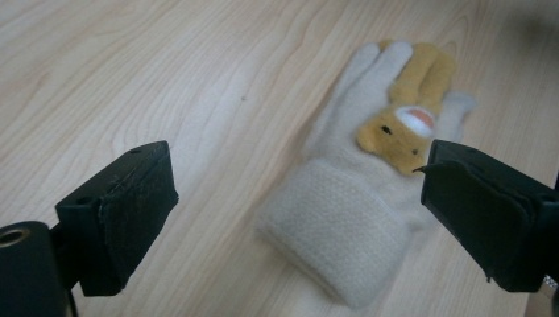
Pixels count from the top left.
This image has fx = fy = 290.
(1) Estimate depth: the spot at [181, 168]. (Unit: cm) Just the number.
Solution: 18.7
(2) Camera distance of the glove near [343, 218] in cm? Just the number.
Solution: 14.7
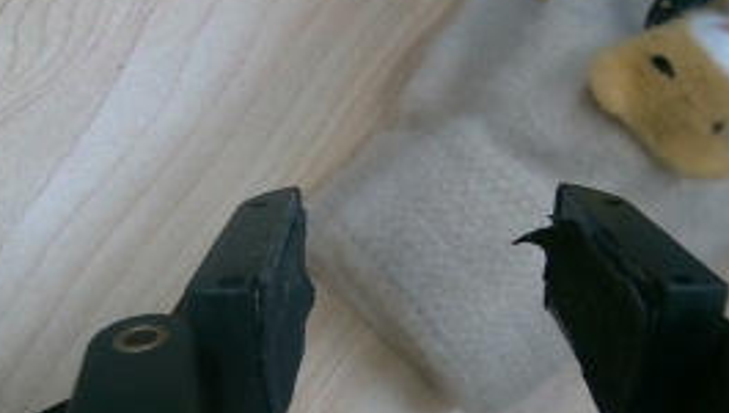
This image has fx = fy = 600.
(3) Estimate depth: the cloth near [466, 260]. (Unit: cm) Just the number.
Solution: 17.1
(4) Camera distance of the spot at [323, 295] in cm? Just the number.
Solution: 18.4
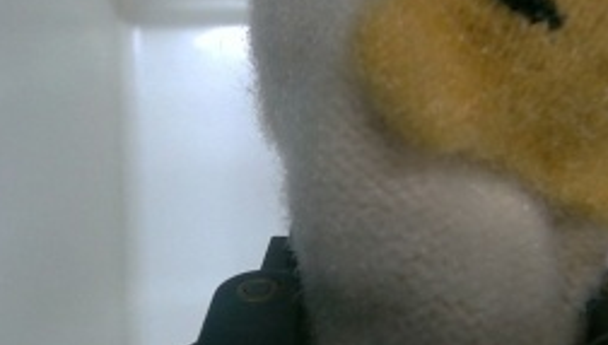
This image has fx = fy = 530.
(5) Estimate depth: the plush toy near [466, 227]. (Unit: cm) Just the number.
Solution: 6.0
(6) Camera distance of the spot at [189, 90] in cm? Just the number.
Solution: 25.4
